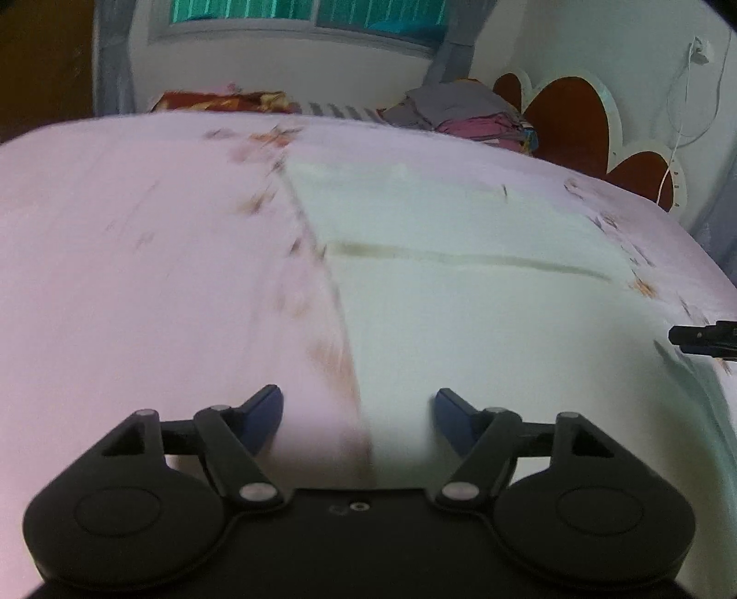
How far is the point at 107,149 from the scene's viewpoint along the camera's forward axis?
0.968 ft

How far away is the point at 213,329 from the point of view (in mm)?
171

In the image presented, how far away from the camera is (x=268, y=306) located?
7.50 inches

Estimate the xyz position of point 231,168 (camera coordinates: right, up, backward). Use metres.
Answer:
(-0.128, 0.143, -0.297)

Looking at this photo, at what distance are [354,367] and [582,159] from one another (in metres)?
1.563

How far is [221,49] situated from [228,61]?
3.32 inches

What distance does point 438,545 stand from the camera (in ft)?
0.153

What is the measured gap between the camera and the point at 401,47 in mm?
1472

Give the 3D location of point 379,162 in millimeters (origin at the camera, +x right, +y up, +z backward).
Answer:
(21, 176, -369)

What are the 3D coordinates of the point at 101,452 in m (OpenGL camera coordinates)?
(-0.068, -0.036, -0.064)

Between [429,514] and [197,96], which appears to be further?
[197,96]

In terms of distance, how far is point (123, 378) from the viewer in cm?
13.7

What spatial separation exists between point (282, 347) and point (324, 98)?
1869 millimetres

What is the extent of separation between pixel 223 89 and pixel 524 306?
5.986 ft

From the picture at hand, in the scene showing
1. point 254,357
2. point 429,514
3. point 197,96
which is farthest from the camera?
point 197,96

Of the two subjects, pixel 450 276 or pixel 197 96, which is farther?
pixel 197 96

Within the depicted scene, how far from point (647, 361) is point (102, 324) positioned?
0.404 m

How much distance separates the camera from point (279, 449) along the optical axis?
0.135 meters

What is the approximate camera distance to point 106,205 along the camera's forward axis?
0.744ft

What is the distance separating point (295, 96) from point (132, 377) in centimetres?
187.1

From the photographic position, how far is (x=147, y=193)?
0.248m

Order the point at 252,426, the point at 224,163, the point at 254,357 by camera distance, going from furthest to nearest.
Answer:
the point at 224,163 → the point at 254,357 → the point at 252,426

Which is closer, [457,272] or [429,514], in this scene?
[429,514]
